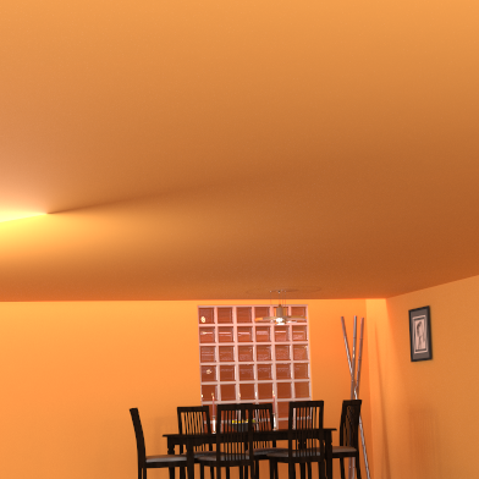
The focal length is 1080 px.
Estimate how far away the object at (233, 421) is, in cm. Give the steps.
Edges: (224, 422), (265, 422)
True size ~ 33.2 cm
Size in pixels = 265 - 224 = 41 px
Depth = focal length * true size / size in pixels = 1080 * 33.2 / 41 = 874.5 cm
